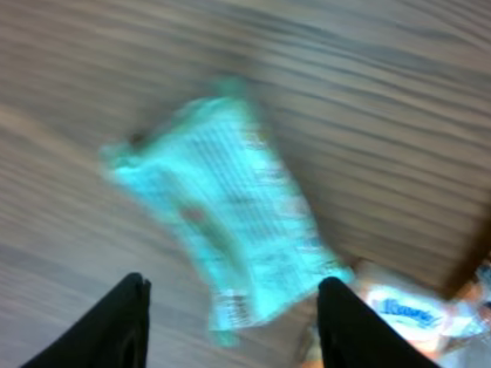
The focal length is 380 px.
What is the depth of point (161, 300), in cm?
21.0
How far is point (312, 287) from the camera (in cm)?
17.9
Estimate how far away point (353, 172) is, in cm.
19.9
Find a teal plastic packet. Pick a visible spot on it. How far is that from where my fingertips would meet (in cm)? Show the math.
Where the fingertips would meet: at (242, 295), depth ≈ 9.5 cm
Teal plastic packet: at (205, 175), depth ≈ 16.2 cm
Ahead = object depth - fingertip depth = 16.2 - 9.5 = 6.7 cm
Right of the fingertips ≈ -1.6 cm
Down from the fingertips ≈ -2.6 cm
Distance = √(ahead² + right² + down²) = √(6.7² + (-1.6)² + (-2.6)²) = 7.4 cm
